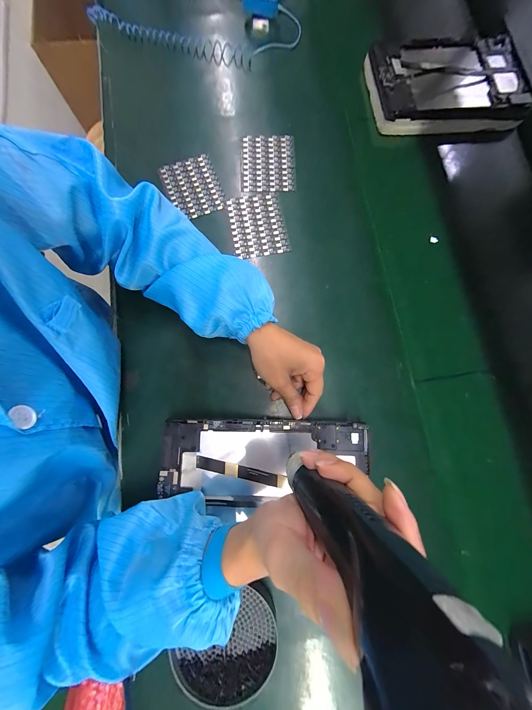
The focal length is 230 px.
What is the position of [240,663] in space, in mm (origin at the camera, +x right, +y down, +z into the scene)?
(-27, 329, 245)

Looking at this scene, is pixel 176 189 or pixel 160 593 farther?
pixel 176 189

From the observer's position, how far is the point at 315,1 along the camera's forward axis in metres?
0.47

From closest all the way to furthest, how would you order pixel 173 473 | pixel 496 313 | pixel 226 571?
1. pixel 226 571
2. pixel 173 473
3. pixel 496 313

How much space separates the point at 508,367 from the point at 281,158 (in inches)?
29.28

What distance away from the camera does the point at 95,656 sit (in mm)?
179

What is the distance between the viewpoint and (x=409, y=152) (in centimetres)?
40.1

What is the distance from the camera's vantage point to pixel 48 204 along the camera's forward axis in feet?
0.64

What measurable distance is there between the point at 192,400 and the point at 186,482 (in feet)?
0.32

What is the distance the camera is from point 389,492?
129 millimetres

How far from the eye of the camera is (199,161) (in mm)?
352

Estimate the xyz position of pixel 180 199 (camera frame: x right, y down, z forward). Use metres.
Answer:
(-0.128, -0.234, 0.346)

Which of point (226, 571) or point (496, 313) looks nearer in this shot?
point (226, 571)

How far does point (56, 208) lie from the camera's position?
19.9 cm

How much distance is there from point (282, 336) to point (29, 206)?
240 millimetres

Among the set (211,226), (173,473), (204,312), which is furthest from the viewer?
(211,226)

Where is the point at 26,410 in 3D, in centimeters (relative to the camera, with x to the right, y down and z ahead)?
(-19.8, 4.6, 19.1)

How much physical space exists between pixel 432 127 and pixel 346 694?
3.639ft

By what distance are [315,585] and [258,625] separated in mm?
257

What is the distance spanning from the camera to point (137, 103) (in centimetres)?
43.1

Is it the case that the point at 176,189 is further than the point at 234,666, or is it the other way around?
the point at 176,189

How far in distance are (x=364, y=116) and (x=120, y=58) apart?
44.4 centimetres

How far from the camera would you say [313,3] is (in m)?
0.47
